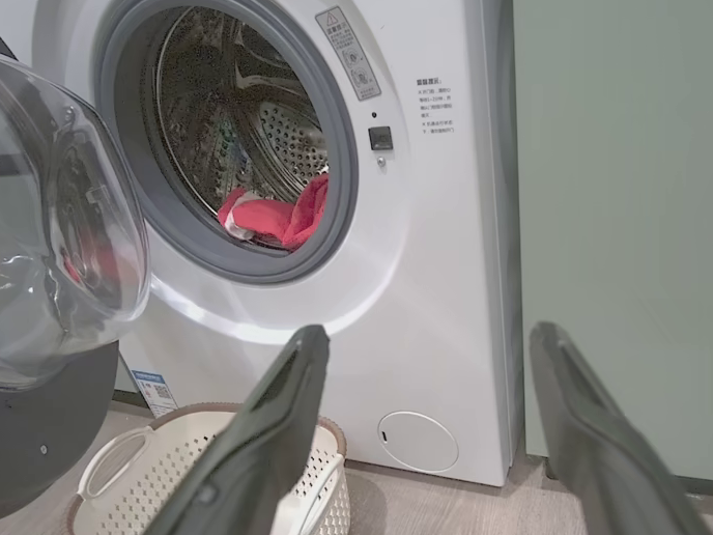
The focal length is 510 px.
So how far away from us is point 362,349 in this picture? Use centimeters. Roughly 64.1 cm
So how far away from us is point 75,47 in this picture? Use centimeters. Roughly 64.0 cm
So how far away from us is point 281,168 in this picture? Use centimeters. Roughly 78.2 cm
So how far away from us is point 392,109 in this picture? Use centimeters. Roughly 50.3 cm
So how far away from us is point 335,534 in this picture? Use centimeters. Roughly 60.3 cm
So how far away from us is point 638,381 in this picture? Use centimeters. Roughly 51.1 cm
